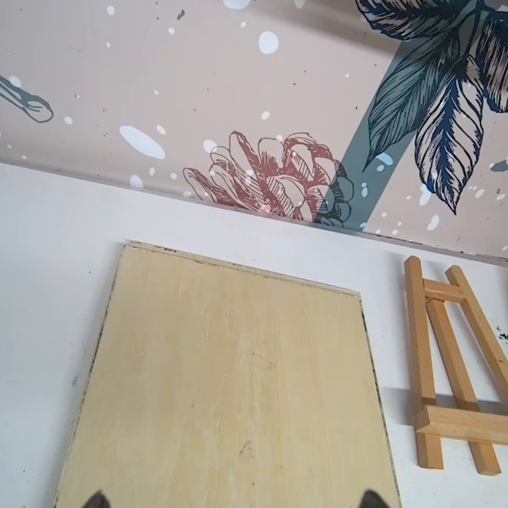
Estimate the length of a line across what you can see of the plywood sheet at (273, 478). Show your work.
Physical size ≈ 29.4 cm
Edges: (74, 434), (399, 507)
Size in pixels = √((399 - 74)² + (507 - 434)²) = 333 px
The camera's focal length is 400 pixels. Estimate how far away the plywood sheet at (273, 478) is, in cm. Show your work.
Distance = focal length × physical size / size in pixels = 400 × 29.4 / 333 = 35.3 cm
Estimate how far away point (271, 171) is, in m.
0.583
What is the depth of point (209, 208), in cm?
57.0
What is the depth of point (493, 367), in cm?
51.7
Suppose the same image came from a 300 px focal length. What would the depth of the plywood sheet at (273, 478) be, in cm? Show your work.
Distance = focal length × physical size / size in pixels = 300 × 29.4 / 333 = 26.5 cm
